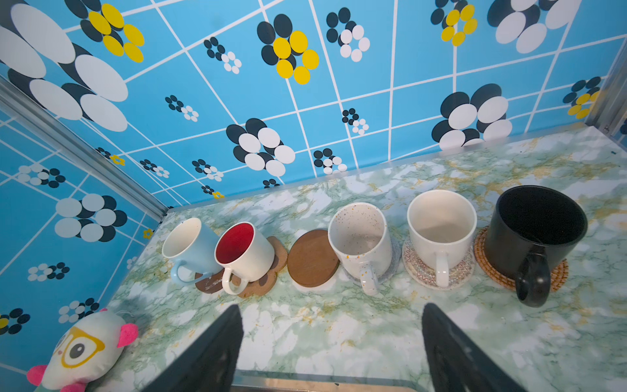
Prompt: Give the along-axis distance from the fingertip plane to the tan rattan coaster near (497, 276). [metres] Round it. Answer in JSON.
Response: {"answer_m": 0.17}

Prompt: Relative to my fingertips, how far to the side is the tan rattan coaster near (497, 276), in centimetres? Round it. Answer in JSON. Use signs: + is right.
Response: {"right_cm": 25}

